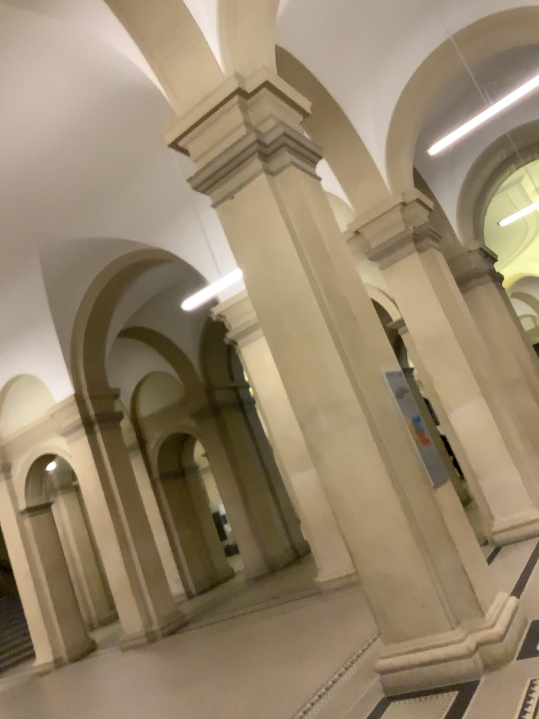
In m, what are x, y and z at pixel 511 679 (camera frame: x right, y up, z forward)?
(1.47, -1.98, 3.66)

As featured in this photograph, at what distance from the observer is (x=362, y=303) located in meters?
4.86

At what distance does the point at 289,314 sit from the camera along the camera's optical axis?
4.72 metres

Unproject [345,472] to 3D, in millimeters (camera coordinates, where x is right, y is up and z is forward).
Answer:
(566, -879, 4426)

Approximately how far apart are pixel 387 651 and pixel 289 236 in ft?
10.3

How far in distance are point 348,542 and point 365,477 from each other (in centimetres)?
51

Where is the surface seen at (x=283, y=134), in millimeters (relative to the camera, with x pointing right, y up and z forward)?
(128, 1789, 4980)

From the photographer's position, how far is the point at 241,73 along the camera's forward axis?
4.89 m

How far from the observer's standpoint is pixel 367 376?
4.52 metres

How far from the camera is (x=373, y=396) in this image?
14.7 ft

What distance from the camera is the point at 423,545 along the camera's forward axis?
13.8 feet

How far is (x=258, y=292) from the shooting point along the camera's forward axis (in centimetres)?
487

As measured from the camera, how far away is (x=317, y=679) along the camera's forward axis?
4.85 m

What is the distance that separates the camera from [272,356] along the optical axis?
4828 millimetres

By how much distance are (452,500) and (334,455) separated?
38.2 inches
